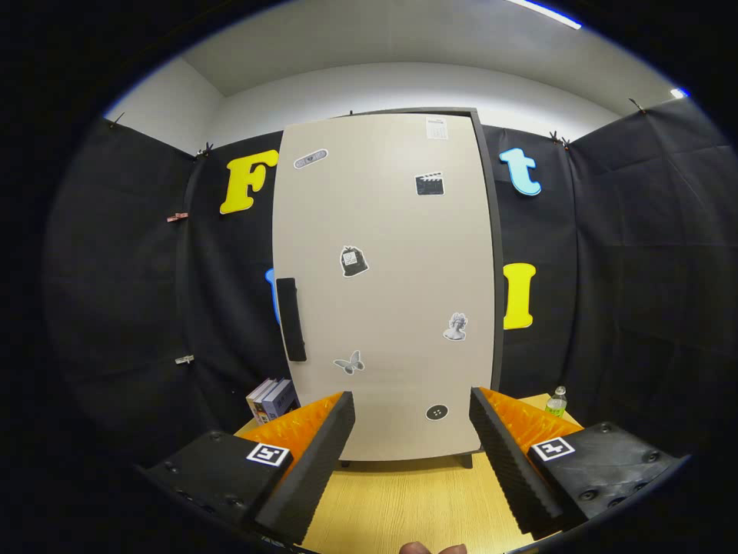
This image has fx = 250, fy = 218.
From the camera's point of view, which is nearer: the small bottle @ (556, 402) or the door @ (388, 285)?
the door

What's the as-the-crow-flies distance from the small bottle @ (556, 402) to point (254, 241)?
around 45.1 inches

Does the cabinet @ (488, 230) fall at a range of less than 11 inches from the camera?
no

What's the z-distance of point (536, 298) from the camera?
around 35.2 inches

